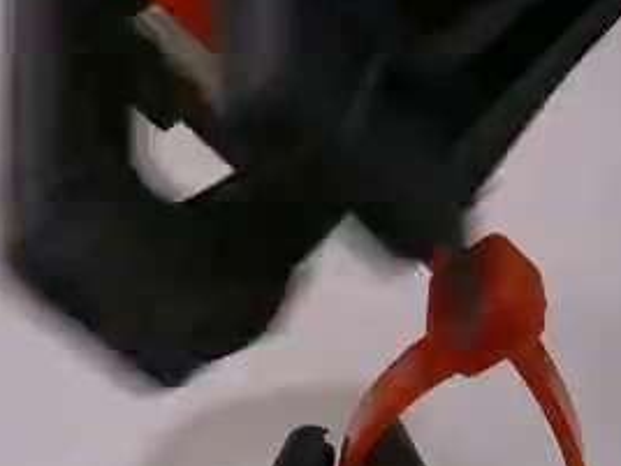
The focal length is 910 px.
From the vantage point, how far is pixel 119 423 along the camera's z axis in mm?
539

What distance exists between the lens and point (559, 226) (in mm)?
580

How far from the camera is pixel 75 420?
0.553m

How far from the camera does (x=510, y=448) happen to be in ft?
1.433

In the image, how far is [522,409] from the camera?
456 mm

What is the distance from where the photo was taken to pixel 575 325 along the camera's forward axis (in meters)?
0.496

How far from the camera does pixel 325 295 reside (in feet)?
1.922

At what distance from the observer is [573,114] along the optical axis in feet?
2.300

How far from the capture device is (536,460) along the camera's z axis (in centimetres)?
42.7
